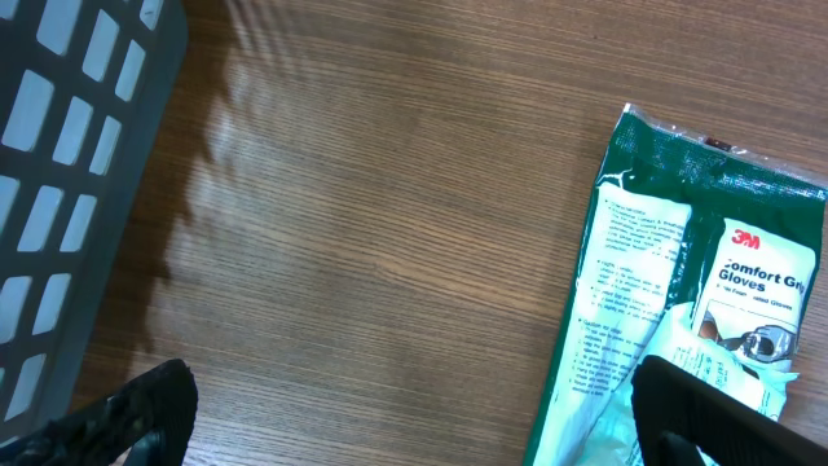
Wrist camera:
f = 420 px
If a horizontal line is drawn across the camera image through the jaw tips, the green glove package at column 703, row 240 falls above it.
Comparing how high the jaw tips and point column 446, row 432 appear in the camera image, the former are higher.
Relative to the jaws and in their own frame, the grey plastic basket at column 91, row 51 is 5.1 inches to the left, 2.5 inches up and 4.3 inches forward.
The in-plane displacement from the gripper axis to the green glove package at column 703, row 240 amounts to 6.3 inches to the right and 1.3 inches down.
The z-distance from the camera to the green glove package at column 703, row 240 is 9.1 inches.
